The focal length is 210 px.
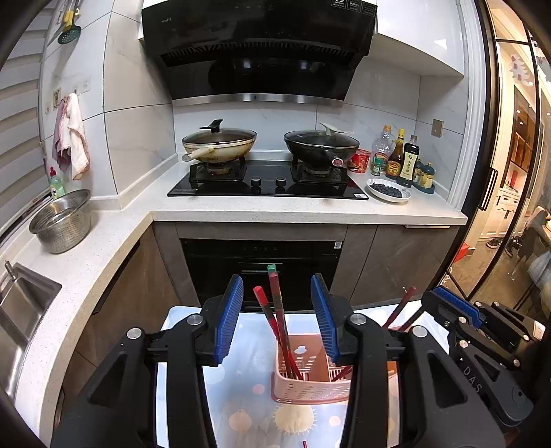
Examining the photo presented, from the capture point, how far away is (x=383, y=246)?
75.5 cm

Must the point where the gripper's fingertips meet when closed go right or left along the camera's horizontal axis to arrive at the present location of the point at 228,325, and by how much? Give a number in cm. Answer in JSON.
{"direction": "left", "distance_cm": 2.1}

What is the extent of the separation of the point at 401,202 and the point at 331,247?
1.163ft

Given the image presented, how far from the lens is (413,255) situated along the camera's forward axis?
79.4 cm

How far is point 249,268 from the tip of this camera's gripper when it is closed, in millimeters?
685

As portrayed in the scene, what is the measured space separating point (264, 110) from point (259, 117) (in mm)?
49

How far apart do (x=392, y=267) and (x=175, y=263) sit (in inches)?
36.10

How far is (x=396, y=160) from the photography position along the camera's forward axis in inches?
37.30

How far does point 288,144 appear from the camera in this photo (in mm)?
823

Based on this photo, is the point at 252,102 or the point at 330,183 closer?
the point at 330,183

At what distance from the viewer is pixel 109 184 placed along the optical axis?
575 mm

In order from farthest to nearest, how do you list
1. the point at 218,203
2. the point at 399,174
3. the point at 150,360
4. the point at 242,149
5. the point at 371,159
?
the point at 371,159 → the point at 399,174 → the point at 242,149 → the point at 218,203 → the point at 150,360

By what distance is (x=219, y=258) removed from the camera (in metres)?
0.77

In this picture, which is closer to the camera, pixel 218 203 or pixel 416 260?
pixel 218 203

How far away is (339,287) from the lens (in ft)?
2.87

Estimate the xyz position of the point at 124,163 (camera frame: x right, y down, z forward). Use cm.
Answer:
(-56.7, -22.5, 62.3)

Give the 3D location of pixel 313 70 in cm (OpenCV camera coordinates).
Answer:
(17.1, -69.8, 77.6)

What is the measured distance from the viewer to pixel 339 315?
0.08 meters

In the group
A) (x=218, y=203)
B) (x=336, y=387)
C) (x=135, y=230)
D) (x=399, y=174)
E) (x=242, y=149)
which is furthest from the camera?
(x=399, y=174)

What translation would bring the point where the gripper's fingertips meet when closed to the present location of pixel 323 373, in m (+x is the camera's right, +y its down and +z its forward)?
(0.068, 0.177, 0.111)

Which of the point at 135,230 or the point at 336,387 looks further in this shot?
the point at 135,230

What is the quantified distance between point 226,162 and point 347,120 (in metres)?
0.70

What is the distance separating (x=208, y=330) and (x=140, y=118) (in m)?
0.94

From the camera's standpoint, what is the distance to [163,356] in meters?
0.06

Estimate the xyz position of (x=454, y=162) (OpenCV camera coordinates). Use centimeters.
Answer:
(88.4, -30.2, 74.3)

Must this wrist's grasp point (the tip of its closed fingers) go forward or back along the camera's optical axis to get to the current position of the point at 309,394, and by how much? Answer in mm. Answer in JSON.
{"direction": "forward", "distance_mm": 80}

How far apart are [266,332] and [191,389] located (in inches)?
13.39
